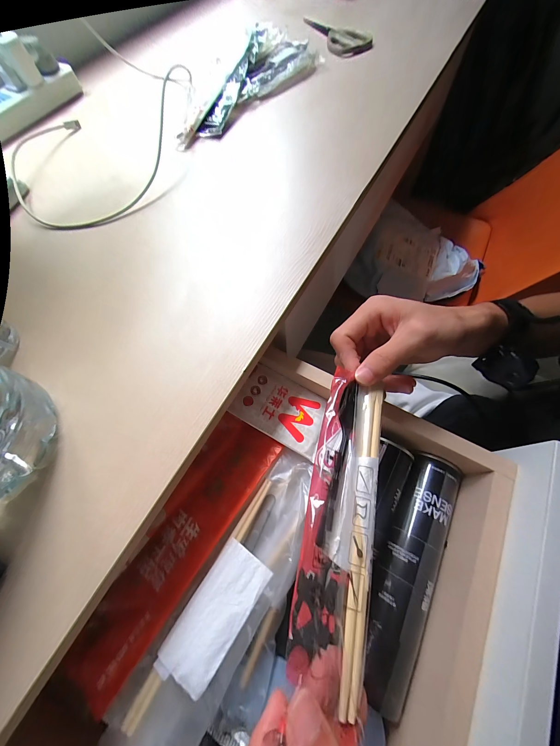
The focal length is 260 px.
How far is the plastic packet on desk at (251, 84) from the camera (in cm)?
38.6
